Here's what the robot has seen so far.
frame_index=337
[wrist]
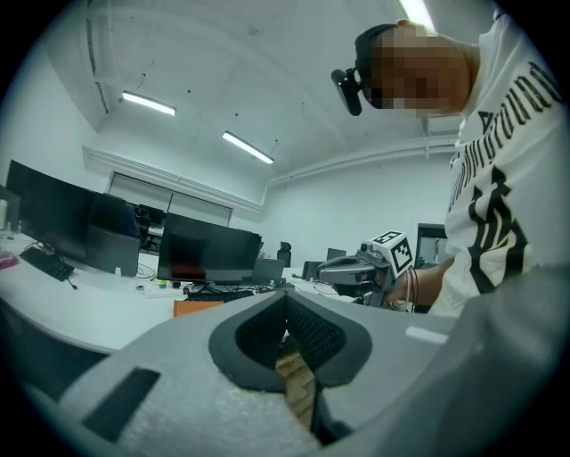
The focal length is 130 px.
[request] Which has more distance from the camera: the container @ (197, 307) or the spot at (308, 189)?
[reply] The spot at (308, 189)
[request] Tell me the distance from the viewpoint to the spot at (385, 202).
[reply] Around 2.0 meters
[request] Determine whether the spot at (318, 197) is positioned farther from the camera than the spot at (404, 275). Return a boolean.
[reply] True
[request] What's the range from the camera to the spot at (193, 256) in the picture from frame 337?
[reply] Around 0.7 meters
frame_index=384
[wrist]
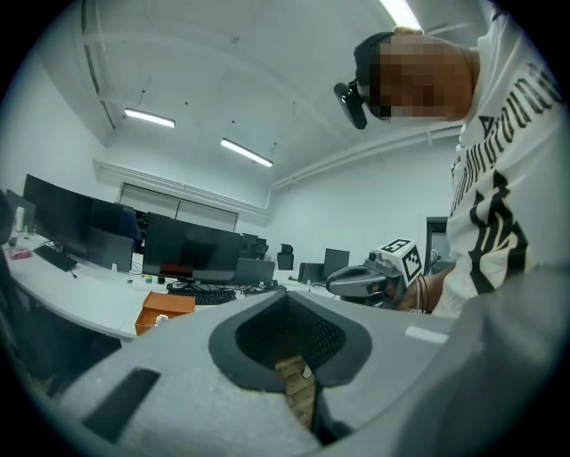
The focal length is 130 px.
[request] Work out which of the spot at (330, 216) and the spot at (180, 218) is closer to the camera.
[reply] The spot at (330, 216)
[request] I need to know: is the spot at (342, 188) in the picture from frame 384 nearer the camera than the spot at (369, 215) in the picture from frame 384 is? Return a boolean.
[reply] False
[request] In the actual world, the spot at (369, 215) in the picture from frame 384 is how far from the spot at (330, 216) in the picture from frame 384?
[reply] Around 0.8 meters
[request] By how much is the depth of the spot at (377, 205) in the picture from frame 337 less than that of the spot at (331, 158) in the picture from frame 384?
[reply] 0.3 meters
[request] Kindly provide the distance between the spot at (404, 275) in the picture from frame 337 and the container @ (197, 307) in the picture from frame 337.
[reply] Around 0.8 meters
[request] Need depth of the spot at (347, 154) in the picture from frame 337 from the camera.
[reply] Around 2.3 meters
